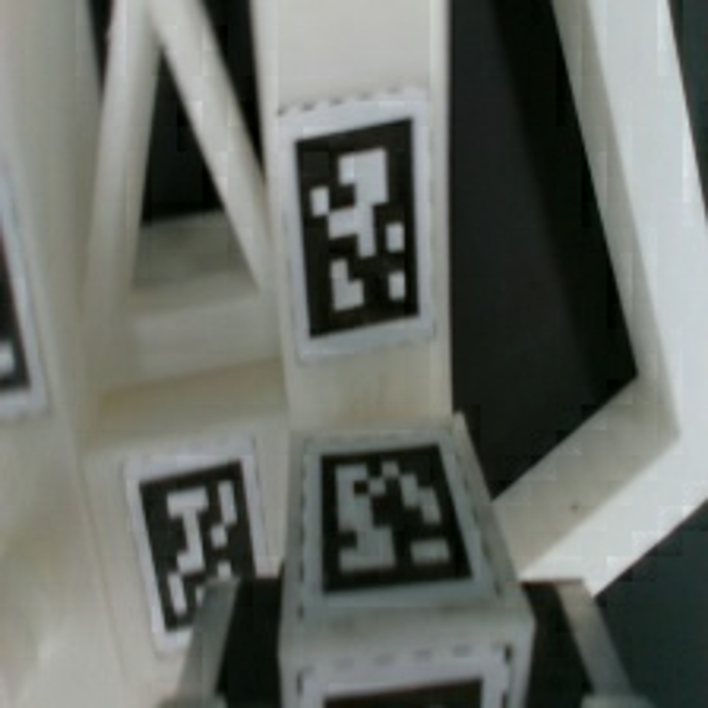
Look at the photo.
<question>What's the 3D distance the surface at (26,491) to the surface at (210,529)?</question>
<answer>1.4 in</answer>
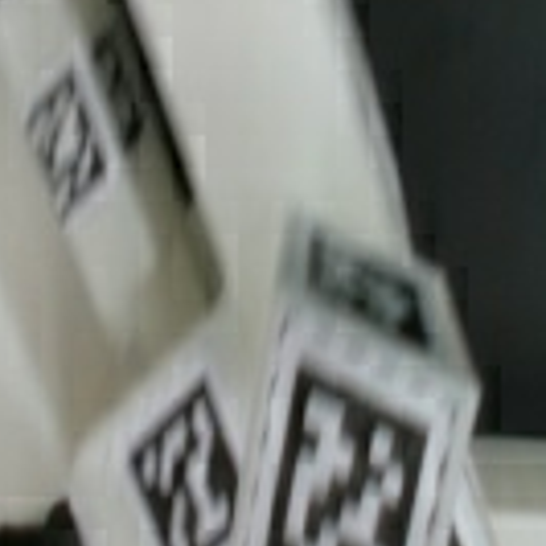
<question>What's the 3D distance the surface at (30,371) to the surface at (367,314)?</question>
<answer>2.9 in</answer>
